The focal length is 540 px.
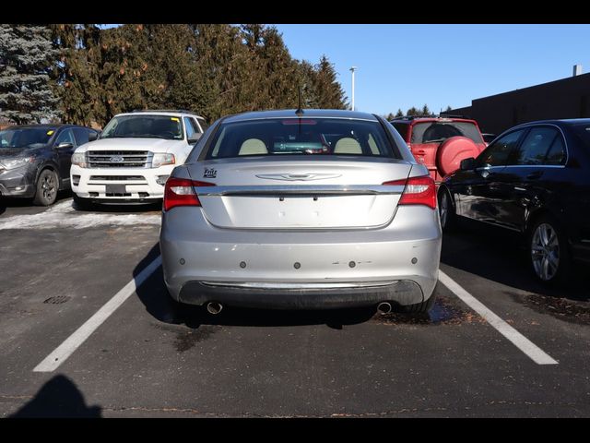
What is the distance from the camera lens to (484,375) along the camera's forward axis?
338 centimetres

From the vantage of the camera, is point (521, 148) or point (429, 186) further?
point (521, 148)

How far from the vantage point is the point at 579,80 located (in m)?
23.3

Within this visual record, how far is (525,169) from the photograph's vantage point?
5633 millimetres

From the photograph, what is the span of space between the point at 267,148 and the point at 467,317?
2140 millimetres

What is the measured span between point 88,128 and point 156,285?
8.81 metres

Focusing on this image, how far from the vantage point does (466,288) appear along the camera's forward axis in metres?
5.27

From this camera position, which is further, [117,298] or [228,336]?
[117,298]

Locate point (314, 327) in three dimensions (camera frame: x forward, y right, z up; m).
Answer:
(4.22, 0.16, -0.83)

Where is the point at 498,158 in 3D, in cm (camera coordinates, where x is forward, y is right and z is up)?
(654, 247, 77)

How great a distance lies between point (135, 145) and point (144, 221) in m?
1.52

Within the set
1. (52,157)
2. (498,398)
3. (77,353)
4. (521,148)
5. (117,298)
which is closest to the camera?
(498,398)

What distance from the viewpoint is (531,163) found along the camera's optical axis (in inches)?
223

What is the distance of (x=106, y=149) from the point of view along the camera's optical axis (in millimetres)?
9359

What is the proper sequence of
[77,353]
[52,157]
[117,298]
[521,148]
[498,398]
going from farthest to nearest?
[52,157] > [521,148] > [117,298] > [77,353] > [498,398]

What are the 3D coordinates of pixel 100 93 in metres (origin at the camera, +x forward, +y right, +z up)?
(22.83, -8.26, 5.41)

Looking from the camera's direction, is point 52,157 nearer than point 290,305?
No

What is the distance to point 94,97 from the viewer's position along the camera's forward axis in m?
22.6

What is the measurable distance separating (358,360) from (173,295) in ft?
4.31

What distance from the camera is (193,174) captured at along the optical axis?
3.62m

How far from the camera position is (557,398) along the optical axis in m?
3.07

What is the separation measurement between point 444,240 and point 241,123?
13.6ft

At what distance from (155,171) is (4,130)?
447 cm
